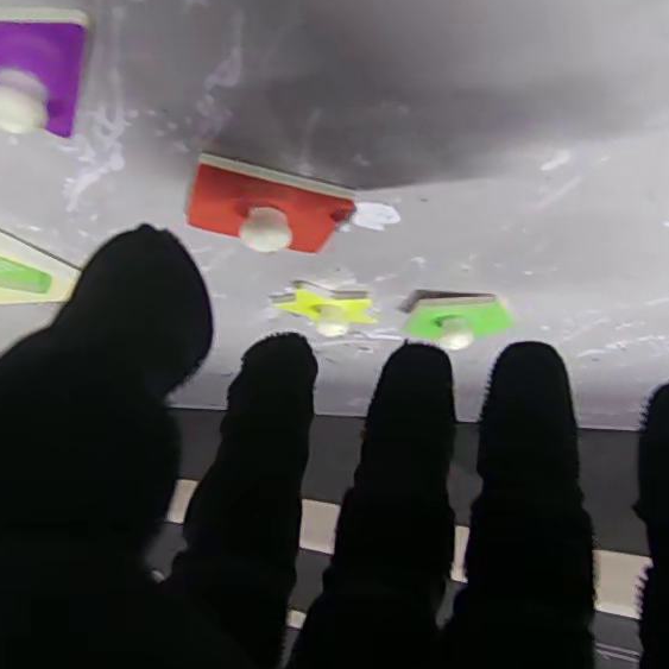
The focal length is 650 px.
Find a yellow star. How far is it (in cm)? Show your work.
Pixel: (336, 309)
Opposite edges: (272, 302), (373, 318)
Span in pixels = √((373 - 272)² + (318 - 302)²) = 102 px
Real span ≈ 4.2 cm
Depth = focal length · real span / span in pixels = 650 · 4.2 / 102 = 26.8 cm
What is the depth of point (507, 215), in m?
0.17
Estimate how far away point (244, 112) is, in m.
0.14
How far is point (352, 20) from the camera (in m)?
0.11
